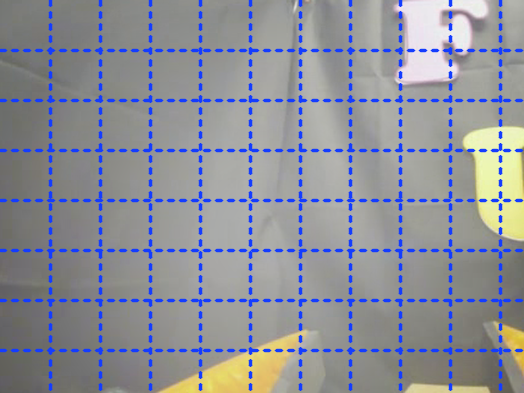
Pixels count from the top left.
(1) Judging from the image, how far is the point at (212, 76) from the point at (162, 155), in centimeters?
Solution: It comes to 28.3 centimeters.
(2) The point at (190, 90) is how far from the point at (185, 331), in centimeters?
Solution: Looks like 61.6 centimeters.
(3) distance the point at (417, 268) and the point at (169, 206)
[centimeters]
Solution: About 58.9 centimeters.
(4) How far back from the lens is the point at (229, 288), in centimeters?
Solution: It's about 95.5 centimeters away.
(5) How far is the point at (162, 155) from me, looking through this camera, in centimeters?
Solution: 83.5 centimeters or so.
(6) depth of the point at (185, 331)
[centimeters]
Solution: It's 82.6 centimeters away.
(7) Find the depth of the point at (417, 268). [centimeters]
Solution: Estimated at 87.5 centimeters.
